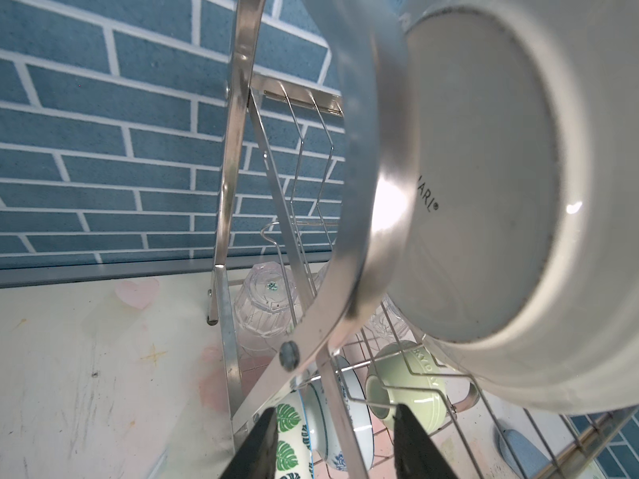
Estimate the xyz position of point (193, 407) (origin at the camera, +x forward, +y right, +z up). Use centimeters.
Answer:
(34.1, -16.2, -20.4)

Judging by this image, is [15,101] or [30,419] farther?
[30,419]

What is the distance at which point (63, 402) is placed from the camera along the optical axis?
1.005 ft

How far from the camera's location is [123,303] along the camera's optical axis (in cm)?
38.9

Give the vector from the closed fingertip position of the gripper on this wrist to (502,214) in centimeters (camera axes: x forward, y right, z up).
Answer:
(0.2, 6.0, 6.6)

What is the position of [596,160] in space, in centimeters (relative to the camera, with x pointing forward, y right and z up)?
(6.7, 7.2, 1.9)

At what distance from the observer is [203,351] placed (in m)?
0.386

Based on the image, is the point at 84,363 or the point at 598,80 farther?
the point at 84,363

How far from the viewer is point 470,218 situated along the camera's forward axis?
106 mm

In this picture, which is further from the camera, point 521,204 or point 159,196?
point 159,196

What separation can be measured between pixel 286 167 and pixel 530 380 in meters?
0.356

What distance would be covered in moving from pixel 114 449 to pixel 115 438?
0.035ft

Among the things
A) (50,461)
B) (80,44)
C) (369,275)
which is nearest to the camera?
(369,275)

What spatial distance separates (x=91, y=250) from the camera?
1.324ft

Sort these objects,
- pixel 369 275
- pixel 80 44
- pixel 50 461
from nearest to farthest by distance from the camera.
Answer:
pixel 369 275 < pixel 80 44 < pixel 50 461

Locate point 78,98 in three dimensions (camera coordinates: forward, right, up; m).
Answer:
(0.264, -0.215, 0.117)

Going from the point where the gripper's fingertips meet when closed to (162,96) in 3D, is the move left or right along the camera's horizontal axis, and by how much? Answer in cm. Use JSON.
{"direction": "left", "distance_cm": 15.7}

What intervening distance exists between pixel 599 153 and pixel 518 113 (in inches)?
0.94

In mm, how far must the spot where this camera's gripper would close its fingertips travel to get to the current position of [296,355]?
25

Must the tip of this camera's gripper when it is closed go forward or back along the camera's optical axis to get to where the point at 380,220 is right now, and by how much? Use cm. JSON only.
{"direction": "back", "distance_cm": 2.9}

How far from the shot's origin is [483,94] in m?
0.092

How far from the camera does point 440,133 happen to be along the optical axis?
11.4 cm

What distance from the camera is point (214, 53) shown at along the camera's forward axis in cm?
26.8

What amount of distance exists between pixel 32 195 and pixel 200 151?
0.181 metres

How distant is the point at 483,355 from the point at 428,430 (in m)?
0.273

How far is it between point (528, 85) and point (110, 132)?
0.352m

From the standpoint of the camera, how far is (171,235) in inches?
16.91
